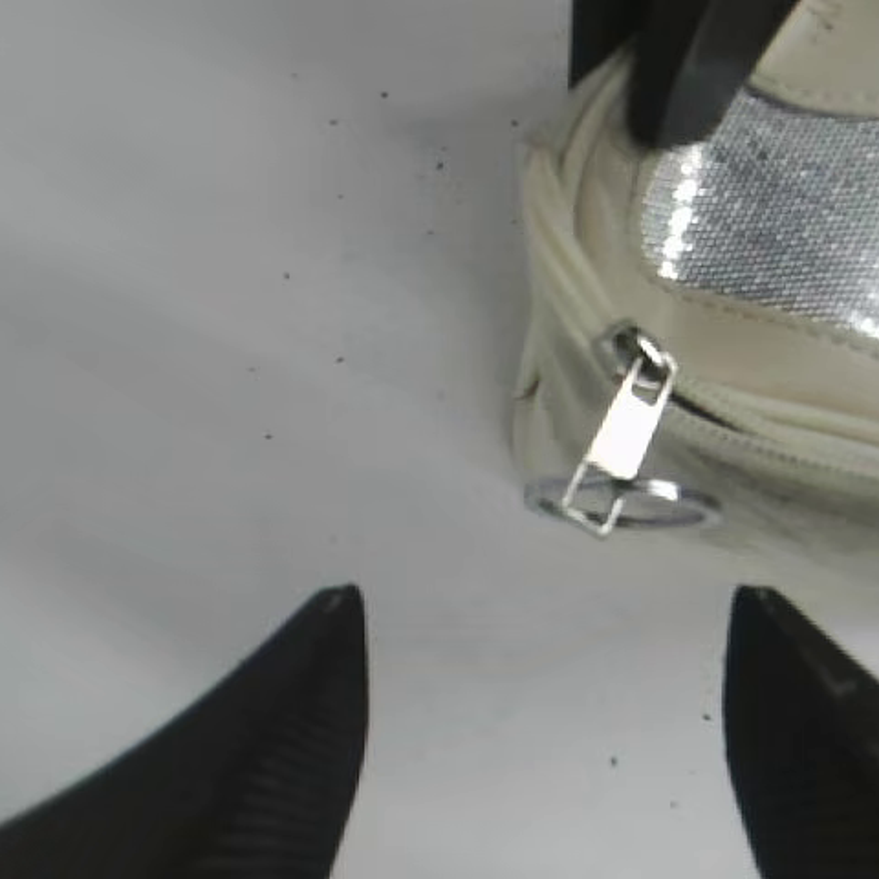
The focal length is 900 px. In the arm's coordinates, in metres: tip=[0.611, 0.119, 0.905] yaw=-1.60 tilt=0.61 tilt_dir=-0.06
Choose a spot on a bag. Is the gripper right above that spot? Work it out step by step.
Bag: pixel (819, 334)
Where the gripper would land: (520, 637)
Error right in the picture: about 0.045 m
Error up in the picture: about 0.048 m
Picture right, in the arm's axes = (cos(yaw), sin(yaw)) = (cos(-1.60), sin(-1.60)) = (-0.029, -1.000)
Picture up, in the arm's axes = (-sin(yaw), cos(yaw)) = (1.000, -0.029)
Move = error right * picture right + error up * picture up = 0.045 * (-0.029, -1.000) + 0.048 * (1.000, -0.029) = (0.047, -0.046) m
Target = tip + move = (0.611, 0.119) + (0.047, -0.046) = (0.658, 0.073) m
Distance to move = sqrt(0.047^2 + (-0.046)^2) = 0.066 m
Lined up (within 0.02 m)? 0.066 >= 0.02, so no
